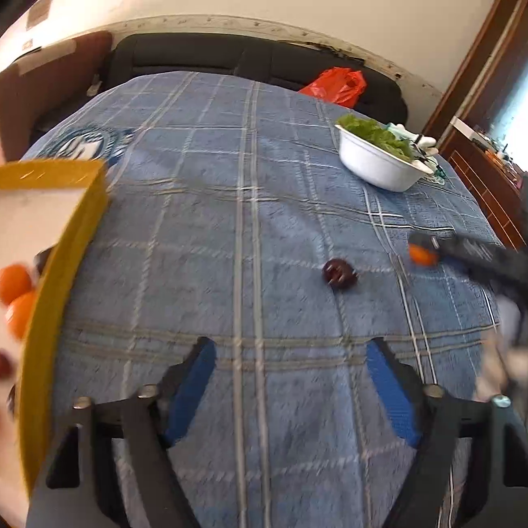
Q1. How far from the camera would you say the red bag is?
A1. approximately 80.5 cm

Q2. The dark plum: how wide?
A2. approximately 2.4 cm

Q3. What is the depth value of the dark plum?
A3. approximately 19.3 cm

